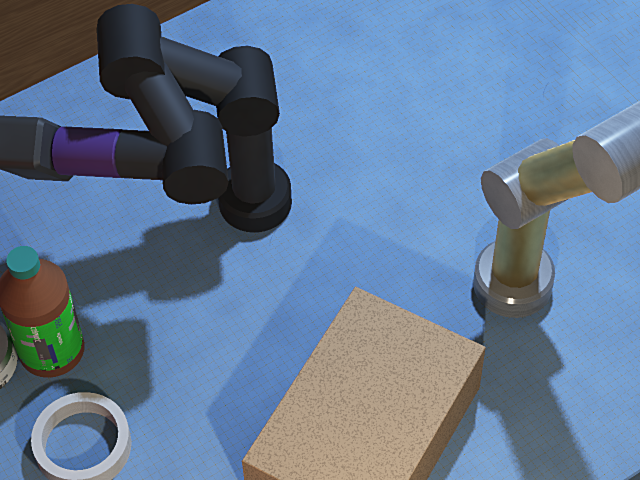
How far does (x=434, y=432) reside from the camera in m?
1.424

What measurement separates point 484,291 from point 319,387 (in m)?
0.229

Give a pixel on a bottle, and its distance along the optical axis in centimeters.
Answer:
(40, 314), 146.3 centimeters

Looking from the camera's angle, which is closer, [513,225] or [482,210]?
[513,225]

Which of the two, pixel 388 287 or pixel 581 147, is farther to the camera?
pixel 388 287

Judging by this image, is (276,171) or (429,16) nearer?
(276,171)

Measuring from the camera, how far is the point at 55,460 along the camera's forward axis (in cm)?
150.8

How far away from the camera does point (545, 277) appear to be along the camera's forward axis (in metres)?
1.577

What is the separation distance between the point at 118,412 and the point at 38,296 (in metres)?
0.147

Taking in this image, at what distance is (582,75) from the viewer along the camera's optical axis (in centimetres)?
177.5

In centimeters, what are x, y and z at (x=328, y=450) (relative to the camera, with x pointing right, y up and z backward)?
(0.8, -19.7, -141.5)

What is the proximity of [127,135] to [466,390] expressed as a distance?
1.350 feet

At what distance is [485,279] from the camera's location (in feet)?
5.175

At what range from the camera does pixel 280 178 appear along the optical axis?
165.5 centimetres

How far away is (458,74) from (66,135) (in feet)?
1.738

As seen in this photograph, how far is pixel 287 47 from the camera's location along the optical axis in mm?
1807

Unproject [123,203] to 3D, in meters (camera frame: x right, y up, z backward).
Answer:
(-0.219, 0.041, -1.683)

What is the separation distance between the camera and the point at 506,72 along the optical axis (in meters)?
1.780
